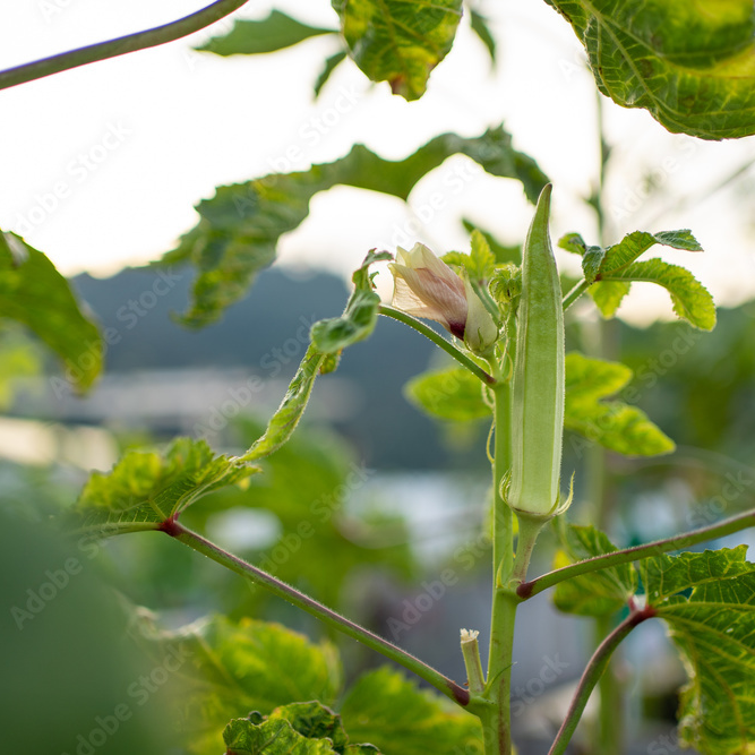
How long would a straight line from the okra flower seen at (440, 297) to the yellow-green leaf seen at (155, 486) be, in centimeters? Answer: Roughly 13.6 cm in a straight line.
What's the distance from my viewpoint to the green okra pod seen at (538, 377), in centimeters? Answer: The depth is 33.2 cm.
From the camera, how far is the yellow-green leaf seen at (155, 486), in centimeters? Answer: Close to 35.0 cm.
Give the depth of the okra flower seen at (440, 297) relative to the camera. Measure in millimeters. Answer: Its depth is about 361 mm.
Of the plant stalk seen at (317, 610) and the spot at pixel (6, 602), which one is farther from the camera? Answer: Probably the plant stalk seen at (317, 610).
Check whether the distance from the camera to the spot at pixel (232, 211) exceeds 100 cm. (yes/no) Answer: no
